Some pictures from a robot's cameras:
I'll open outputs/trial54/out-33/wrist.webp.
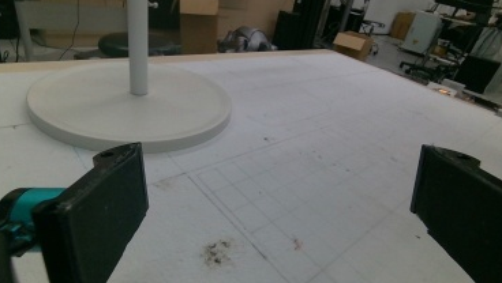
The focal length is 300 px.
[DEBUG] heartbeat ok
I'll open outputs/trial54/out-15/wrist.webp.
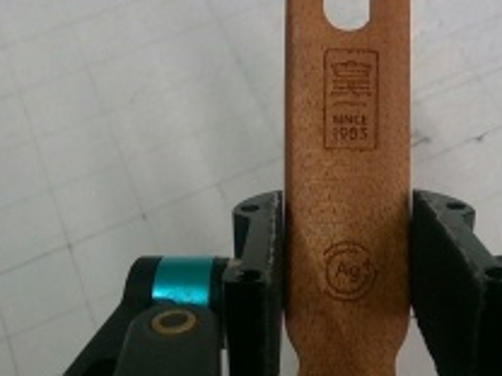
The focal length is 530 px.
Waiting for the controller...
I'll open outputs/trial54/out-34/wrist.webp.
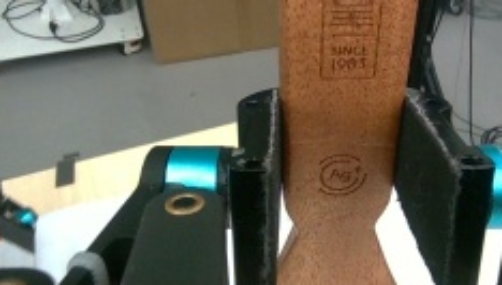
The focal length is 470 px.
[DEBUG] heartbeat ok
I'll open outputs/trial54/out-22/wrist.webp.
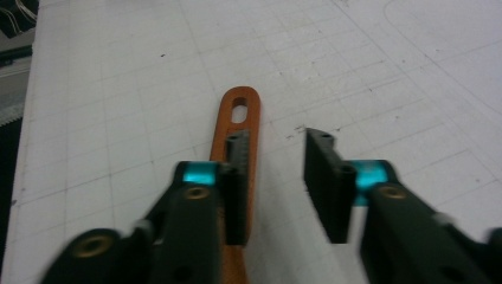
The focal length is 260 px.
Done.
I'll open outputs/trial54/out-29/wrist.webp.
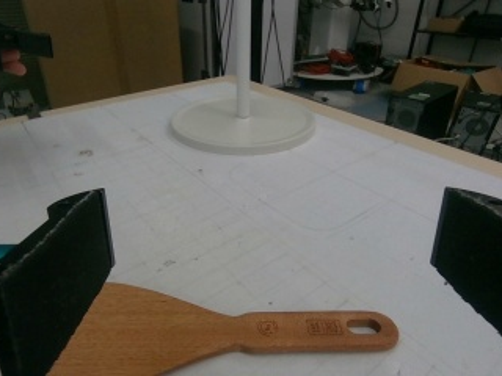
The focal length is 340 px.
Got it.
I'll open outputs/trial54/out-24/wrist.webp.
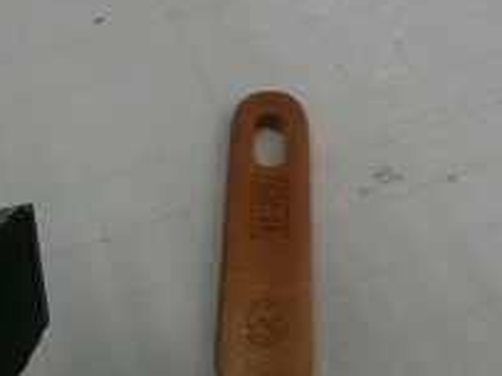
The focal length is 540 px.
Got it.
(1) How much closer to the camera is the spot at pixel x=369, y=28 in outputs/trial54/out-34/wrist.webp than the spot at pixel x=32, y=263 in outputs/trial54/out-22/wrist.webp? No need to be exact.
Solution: 0.03 m
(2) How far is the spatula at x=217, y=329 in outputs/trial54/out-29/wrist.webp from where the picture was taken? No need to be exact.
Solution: 0.20 m
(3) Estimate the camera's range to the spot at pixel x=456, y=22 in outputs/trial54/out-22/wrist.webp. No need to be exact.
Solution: 0.20 m
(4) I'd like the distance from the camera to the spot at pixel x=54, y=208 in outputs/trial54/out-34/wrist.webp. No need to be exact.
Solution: 0.55 m
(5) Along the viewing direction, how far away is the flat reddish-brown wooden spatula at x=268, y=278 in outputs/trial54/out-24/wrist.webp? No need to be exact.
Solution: 0.14 m
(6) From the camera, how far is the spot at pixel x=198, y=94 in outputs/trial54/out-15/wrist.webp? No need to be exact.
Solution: 0.18 m
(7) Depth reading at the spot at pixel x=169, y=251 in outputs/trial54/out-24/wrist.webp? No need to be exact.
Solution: 0.15 m
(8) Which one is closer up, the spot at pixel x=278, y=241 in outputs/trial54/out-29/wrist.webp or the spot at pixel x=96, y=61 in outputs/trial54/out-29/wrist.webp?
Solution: The spot at pixel x=278, y=241 in outputs/trial54/out-29/wrist.webp
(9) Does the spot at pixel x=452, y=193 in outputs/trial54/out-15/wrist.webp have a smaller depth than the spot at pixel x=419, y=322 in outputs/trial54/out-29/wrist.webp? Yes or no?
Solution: Yes
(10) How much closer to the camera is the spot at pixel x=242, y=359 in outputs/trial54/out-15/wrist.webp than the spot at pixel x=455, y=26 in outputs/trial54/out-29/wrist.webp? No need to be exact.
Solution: 2.56 m
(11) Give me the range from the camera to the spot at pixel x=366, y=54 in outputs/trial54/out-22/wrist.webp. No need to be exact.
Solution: 0.18 m
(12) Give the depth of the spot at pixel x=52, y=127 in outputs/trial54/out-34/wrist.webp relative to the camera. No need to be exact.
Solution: 1.66 m
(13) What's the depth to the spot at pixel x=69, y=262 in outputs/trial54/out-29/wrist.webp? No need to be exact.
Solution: 0.07 m
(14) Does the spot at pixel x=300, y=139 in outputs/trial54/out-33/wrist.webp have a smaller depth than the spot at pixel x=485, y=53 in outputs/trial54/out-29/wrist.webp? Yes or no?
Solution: Yes
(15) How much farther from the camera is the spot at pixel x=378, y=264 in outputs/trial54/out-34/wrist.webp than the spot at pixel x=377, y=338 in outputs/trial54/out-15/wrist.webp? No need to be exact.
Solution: 0.03 m
